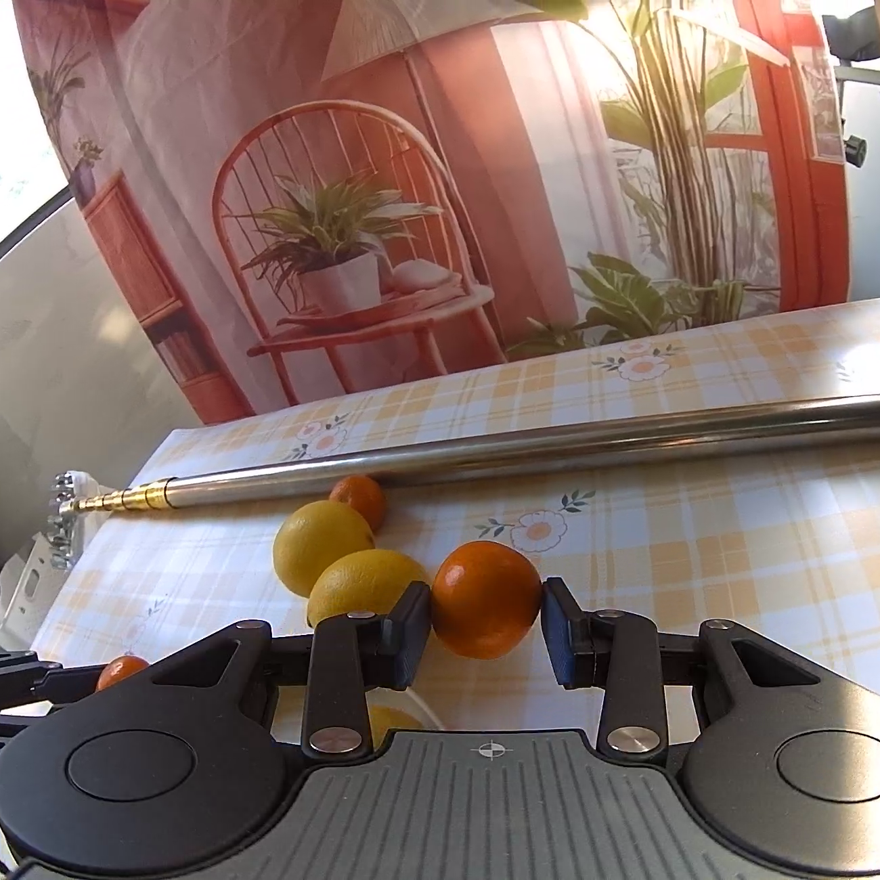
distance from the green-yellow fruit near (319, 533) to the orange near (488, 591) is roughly 6 inches
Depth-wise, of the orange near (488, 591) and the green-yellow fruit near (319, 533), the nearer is the orange.
